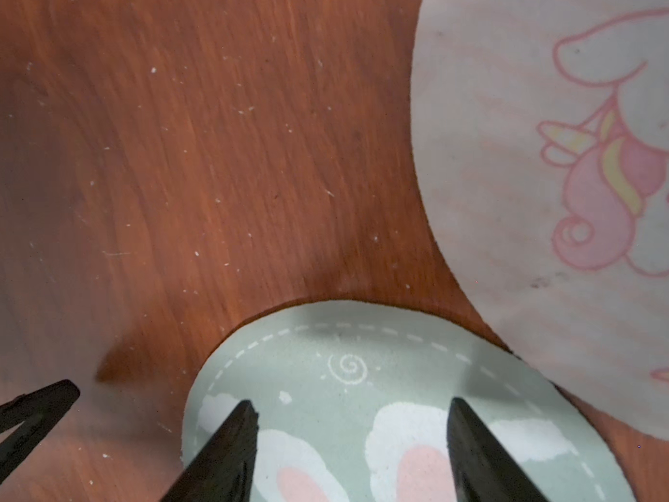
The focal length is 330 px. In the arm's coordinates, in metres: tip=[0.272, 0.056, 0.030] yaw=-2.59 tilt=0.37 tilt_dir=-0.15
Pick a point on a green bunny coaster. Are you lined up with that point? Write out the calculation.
Green bunny coaster: at (347, 365)
Going straight down, the gripper lands at: (375, 374)
Gap right in the image ~ -0.010 m
Gap up in the image ~ 0.001 m
Image right, in the arm's axes = (cos(yaw), sin(yaw)) = (cos(-2.59), sin(-2.59)) = (-0.852, -0.524)
Image up, in the arm's axes = (-sin(yaw), cos(yaw)) = (0.524, -0.852)
Move = gap right * image right + gap up * image up = -0.010 * (-0.852, -0.524) + 0.001 * (0.524, -0.852) = (0.009, 0.004) m
Target = tip + move = (0.272, 0.056) + (0.009, 0.004) = (0.281, 0.060) m
Distance to move = sqrt(0.009**2 + 0.004**2) = 0.010 m
Lined up (within 0.02 m)? 0.010 < 0.02, so yes
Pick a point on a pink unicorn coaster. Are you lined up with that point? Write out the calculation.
Pink unicorn coaster: at (659, 149)
Going straight down, the gripper lands at: (375, 374)
Gap right in the image ~ 0.069 m
Gap up in the image ~ 0.072 m
Image right, in the arm's axes = (cos(yaw), sin(yaw)) = (cos(-2.59), sin(-2.59)) = (-0.852, -0.524)
Image up, in the arm's axes = (-sin(yaw), cos(yaw)) = (0.524, -0.852)
Move = gap right * image right + gap up * image up = 0.069 * (-0.852, -0.524) + 0.072 * (0.524, -0.852) = (-0.021, -0.098) m
Target = tip + move = (0.272, 0.056) + (-0.021, -0.098) = (0.251, -0.042) m
Distance to move = sqrt((-0.021)**2 + (-0.098)**2) = 0.100 m
Lined up (within 0.02 m)? 0.100 >= 0.02, so no
